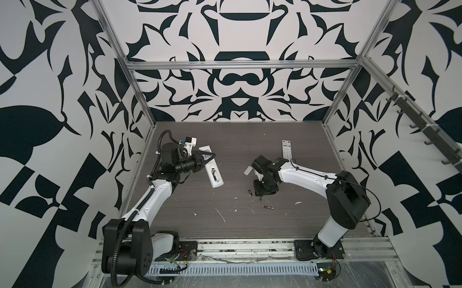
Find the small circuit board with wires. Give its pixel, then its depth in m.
(327, 271), 0.710 m
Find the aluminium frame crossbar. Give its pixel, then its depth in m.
(130, 64), 0.939 m
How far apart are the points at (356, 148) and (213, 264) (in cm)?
90.2
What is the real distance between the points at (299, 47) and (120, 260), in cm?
105.5
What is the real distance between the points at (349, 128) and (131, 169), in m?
1.249
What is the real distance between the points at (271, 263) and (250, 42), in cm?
98.4
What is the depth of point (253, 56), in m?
0.941
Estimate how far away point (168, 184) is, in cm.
58.7
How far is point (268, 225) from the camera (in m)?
0.820
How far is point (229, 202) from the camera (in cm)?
89.4
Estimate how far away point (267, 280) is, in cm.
69.0
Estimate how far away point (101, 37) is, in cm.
80.7
